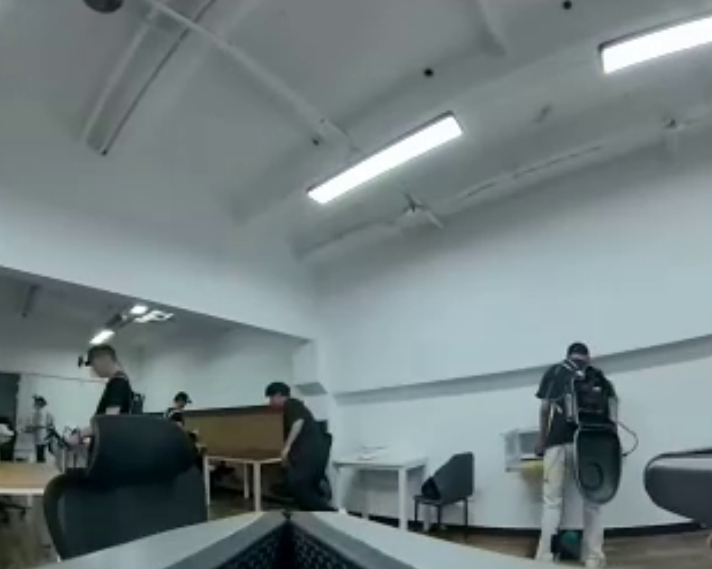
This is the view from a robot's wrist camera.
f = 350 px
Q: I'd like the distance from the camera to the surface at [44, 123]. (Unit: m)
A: I'd estimate 2.095 m.
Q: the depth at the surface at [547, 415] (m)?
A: Somewhere near 2.181 m.
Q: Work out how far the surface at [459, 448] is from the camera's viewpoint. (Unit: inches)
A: 121.7 in from the camera.
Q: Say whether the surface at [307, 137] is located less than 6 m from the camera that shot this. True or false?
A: true
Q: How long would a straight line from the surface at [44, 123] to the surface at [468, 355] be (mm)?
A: They're about 4272 mm apart.
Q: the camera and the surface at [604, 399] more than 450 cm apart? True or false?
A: false
